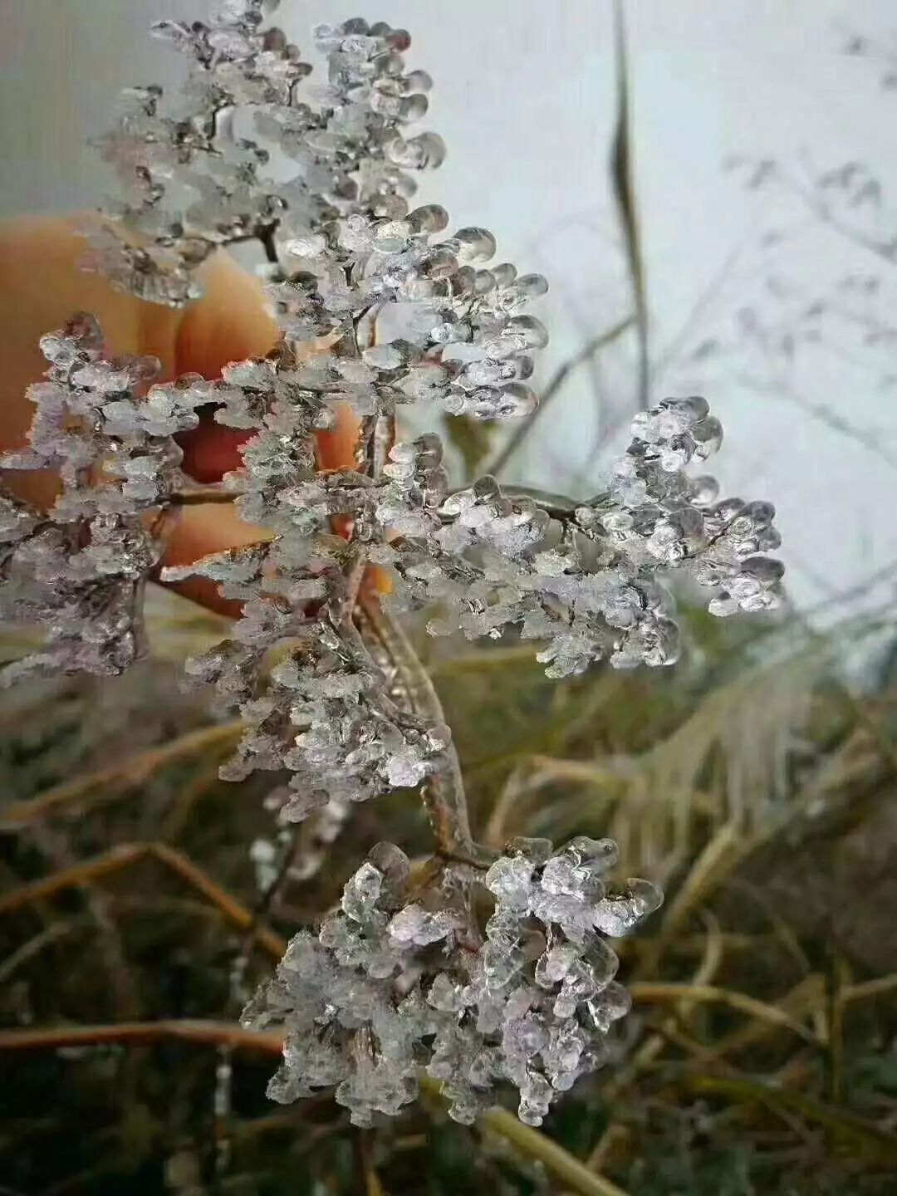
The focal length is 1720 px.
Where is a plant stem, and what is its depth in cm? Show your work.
Pixel: (431, 709)
Edges: (371, 597), (467, 855)
Apparent size = sqrt((467 - 371)^2 + (855 - 597)^2) = 275 px
True size: about 3.3 cm
Distance = focal length * true size / apparent size = 1720 * 3.3 / 275 = 20.6 cm
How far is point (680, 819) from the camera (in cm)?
23.0
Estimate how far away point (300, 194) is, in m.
0.20
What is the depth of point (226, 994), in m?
0.23
